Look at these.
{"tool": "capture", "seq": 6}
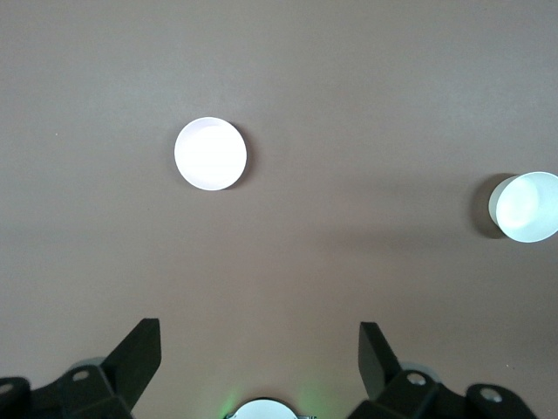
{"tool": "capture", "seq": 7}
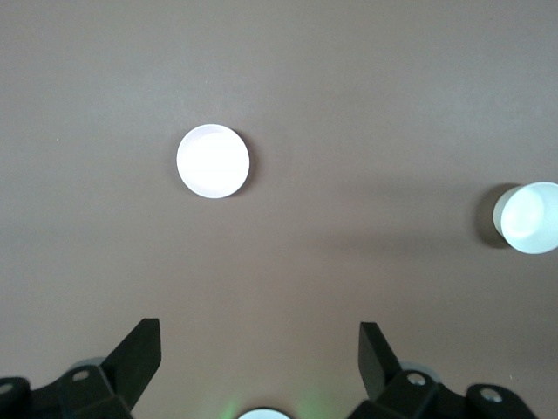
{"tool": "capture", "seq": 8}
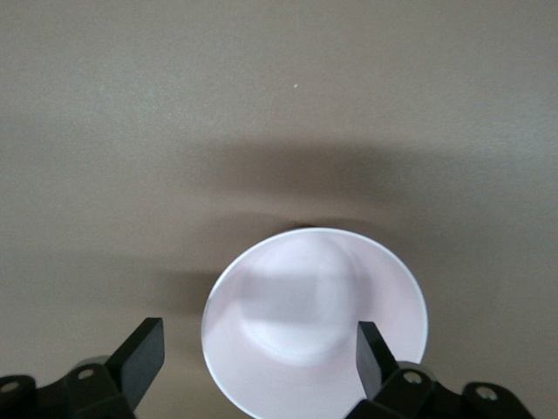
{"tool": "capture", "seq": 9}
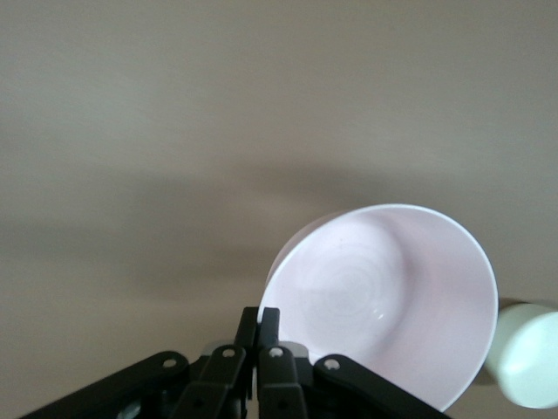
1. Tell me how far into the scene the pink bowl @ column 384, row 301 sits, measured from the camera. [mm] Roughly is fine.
200 mm
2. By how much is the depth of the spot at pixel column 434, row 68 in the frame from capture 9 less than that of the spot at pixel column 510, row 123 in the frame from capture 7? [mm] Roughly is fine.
234 mm
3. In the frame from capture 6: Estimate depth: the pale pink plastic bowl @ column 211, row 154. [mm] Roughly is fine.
594 mm
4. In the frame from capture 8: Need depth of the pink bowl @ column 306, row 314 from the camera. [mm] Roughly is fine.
220 mm
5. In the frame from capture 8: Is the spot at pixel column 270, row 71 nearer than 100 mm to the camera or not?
no
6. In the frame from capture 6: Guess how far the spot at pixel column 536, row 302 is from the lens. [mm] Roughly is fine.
630 mm
